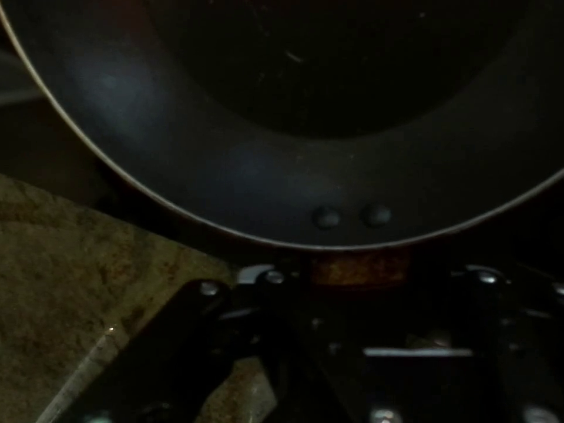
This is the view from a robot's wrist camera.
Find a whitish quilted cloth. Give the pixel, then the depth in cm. This image doesn't seem to have a whitish quilted cloth in it.
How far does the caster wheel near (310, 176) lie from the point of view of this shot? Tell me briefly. There isn't a caster wheel in this view.
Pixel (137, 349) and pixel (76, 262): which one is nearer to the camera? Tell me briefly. Between pixel (76, 262) and pixel (137, 349), the nearer to the camera turns out to be pixel (137, 349).
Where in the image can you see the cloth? No cloth in view, so I can't say.
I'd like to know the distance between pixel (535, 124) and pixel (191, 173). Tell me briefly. A string stretched from pixel (535, 124) to pixel (191, 173) would measure 11.3 cm.
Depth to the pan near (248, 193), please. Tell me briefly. From the viewpoint of this photo, the pan near (248, 193) is 15.3 cm away.
